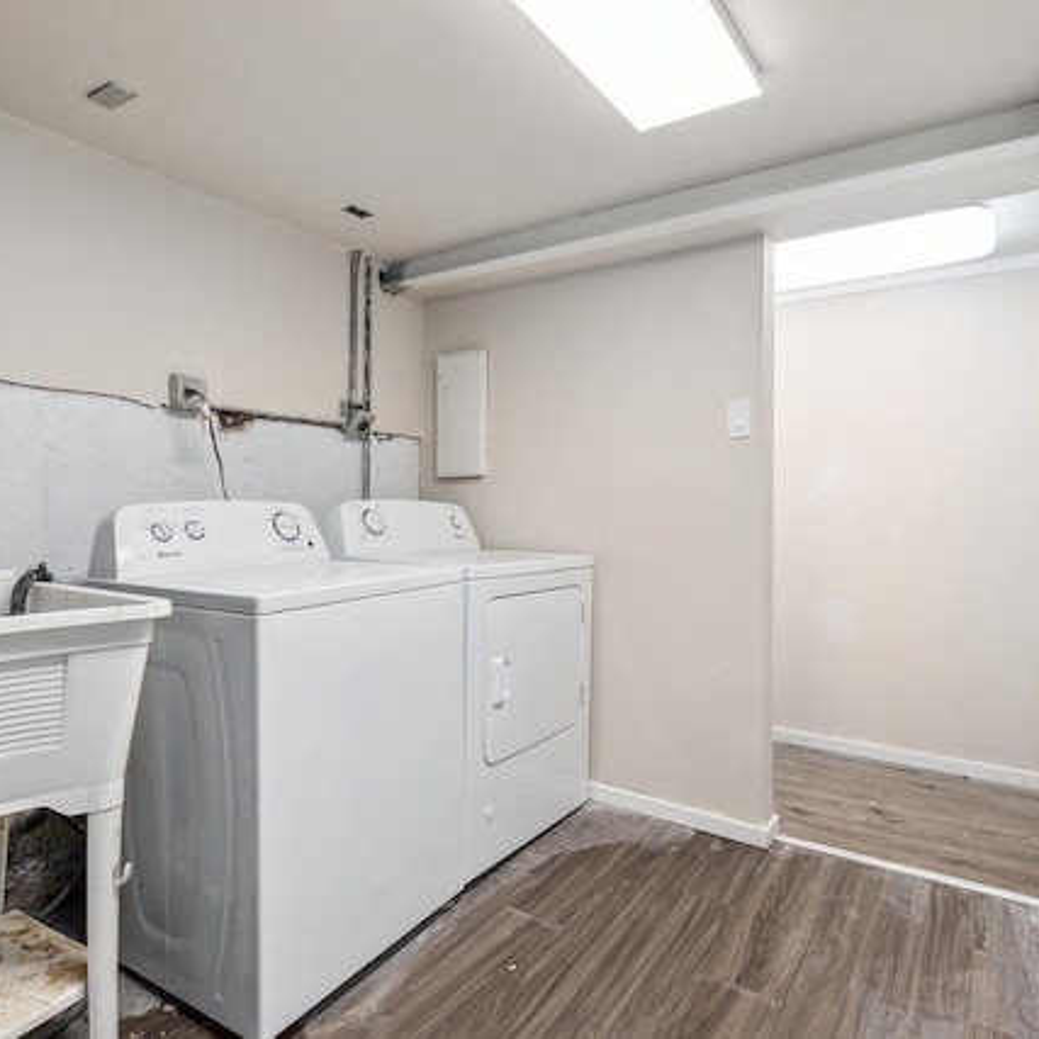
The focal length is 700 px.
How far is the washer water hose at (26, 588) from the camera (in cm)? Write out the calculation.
Edge pixels: (49, 568), (8, 614)
Real size ≈ 13.8 cm
Size in the image = √((49 - 8)² + (614 - 568)²) = 62 px
Distance = focal length · real size / size in the image = 700 · 13.8 / 62 = 155.8 cm
